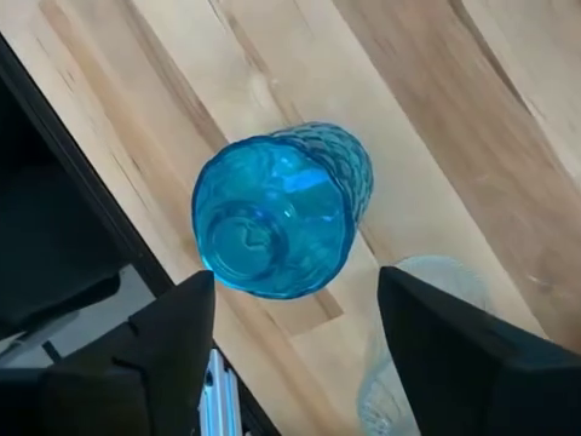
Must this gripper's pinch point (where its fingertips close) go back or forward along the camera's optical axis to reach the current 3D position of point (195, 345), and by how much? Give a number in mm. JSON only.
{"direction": "back", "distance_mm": 26}

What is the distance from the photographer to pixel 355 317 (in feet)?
0.78

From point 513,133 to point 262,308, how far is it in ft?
0.55

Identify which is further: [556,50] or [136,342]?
[556,50]

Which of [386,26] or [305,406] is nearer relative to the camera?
[386,26]

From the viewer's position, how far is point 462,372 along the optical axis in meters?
0.07

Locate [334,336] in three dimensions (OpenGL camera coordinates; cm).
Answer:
(2.7, -7.3, -24.6)

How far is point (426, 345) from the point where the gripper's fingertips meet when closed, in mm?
38

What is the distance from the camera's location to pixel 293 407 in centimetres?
27.2

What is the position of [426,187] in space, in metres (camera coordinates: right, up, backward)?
(0.068, 0.016, -0.206)

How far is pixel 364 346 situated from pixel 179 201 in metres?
0.15

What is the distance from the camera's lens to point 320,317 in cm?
24.6

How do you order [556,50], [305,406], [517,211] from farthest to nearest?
[305,406], [517,211], [556,50]

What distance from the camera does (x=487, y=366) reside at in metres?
0.06

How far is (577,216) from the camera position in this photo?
0.19 m

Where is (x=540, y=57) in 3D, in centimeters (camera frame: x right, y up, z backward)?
(10.7, 6.9, -17.8)

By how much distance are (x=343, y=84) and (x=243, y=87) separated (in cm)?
5.4

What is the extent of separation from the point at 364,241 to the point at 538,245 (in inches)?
3.23

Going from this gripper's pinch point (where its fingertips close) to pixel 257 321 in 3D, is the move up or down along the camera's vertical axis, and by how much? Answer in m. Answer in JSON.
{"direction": "down", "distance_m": 0.049}

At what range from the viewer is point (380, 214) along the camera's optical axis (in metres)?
0.22

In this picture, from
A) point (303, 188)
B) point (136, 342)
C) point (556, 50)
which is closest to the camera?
point (136, 342)

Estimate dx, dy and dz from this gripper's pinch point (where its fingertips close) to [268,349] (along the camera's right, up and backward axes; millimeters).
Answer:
(-18, -69, -154)

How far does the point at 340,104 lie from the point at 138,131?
0.417 feet

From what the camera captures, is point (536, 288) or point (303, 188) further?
point (536, 288)

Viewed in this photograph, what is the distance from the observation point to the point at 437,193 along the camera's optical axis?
206 millimetres

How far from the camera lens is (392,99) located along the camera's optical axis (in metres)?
0.20
